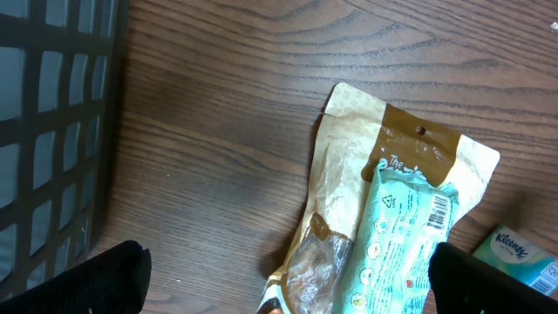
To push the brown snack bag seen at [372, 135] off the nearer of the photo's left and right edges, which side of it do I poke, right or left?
left

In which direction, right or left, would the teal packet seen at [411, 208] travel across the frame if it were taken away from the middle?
right

